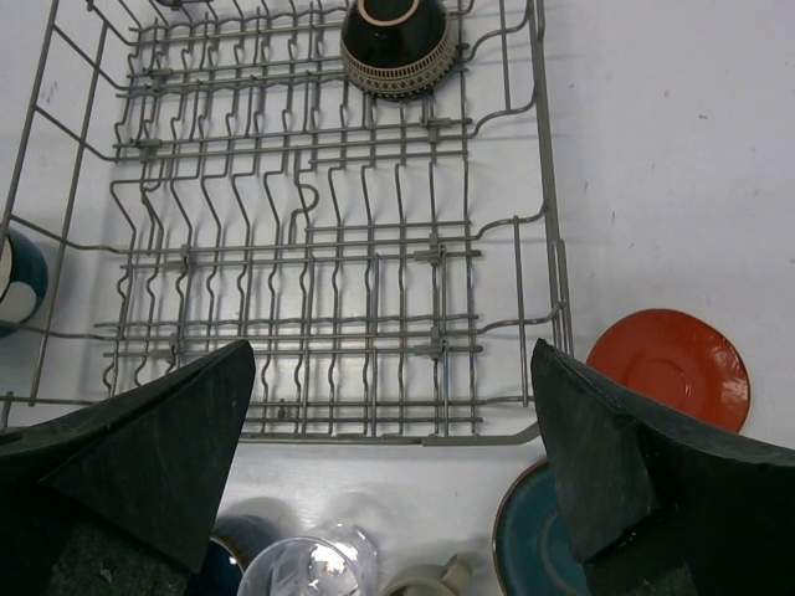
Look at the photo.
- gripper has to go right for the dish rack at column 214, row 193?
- no
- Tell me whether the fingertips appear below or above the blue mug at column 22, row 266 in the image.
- below
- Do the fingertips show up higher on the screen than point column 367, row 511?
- yes
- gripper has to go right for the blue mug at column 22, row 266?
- no
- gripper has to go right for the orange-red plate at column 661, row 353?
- yes
